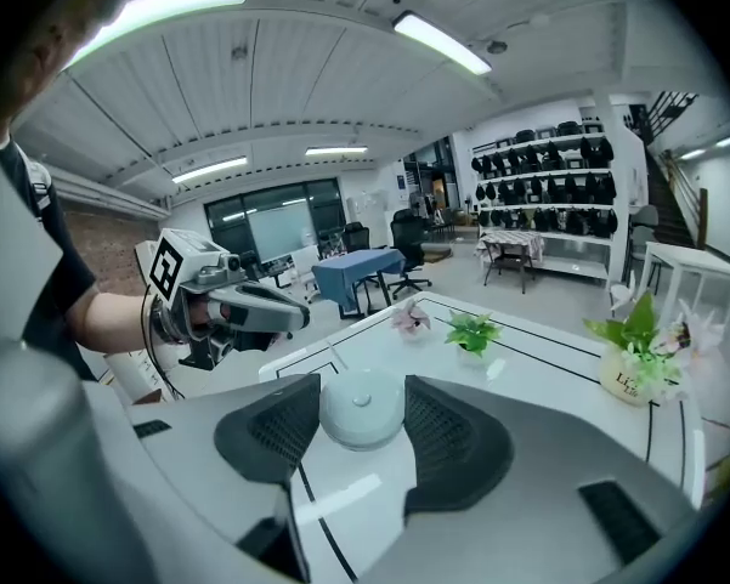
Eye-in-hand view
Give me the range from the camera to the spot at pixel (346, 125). Its depth is about 252 cm.
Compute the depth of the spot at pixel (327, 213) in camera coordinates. 490 cm or so.
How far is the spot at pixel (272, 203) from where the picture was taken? It's roughly 418 cm from the lens.
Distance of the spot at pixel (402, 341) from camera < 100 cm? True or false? true
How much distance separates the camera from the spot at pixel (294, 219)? Approximately 453 cm.
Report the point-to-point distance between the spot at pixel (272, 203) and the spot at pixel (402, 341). Approximately 510 cm.
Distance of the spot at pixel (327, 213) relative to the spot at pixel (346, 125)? Straight line: 259 cm.
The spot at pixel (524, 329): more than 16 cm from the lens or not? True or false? true
